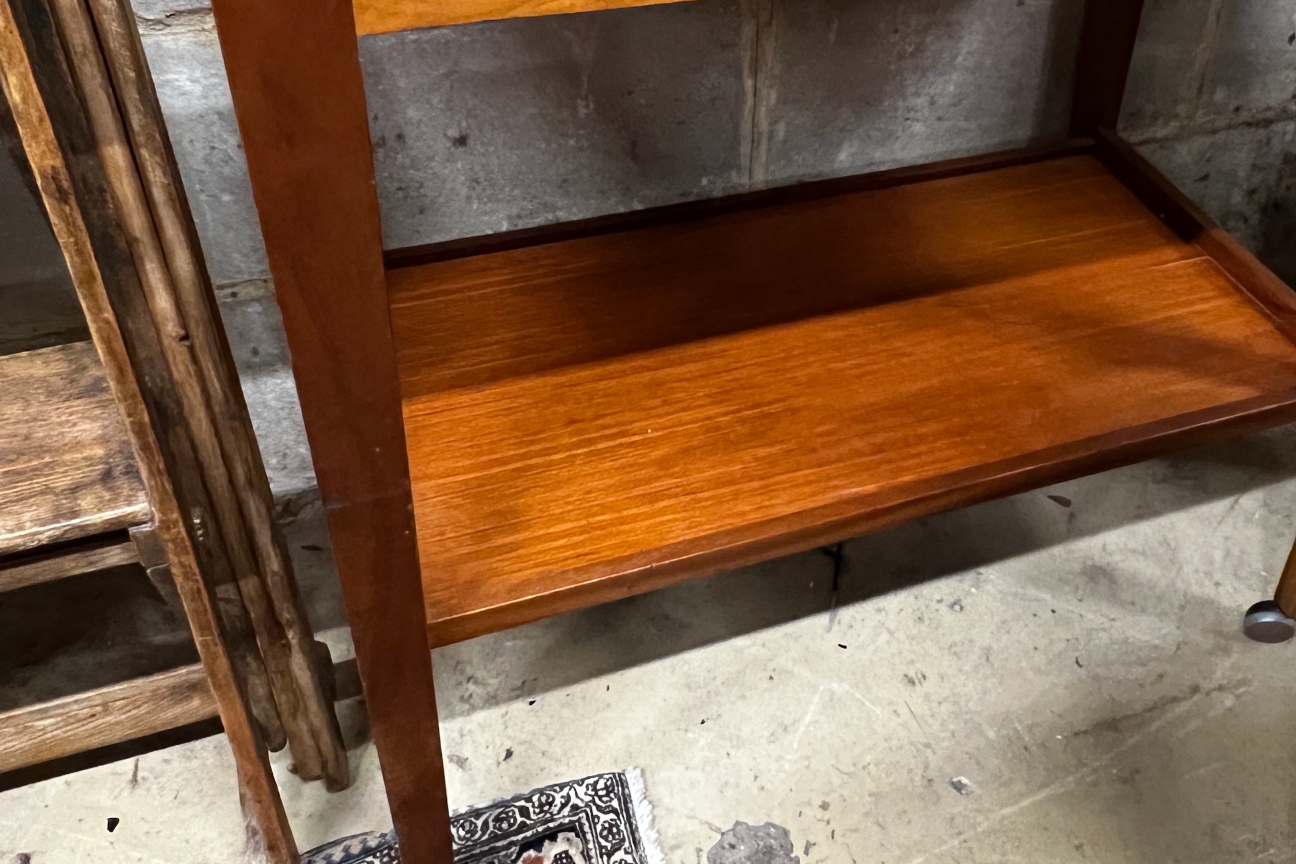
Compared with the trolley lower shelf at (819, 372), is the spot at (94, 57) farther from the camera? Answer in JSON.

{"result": false}

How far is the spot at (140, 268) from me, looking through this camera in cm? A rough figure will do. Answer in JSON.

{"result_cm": 75}

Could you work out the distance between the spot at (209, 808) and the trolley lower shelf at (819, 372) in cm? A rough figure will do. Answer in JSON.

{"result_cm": 44}

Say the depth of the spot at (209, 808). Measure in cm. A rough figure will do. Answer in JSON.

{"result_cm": 98}

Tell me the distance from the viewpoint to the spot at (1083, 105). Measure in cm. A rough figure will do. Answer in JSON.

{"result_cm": 126}

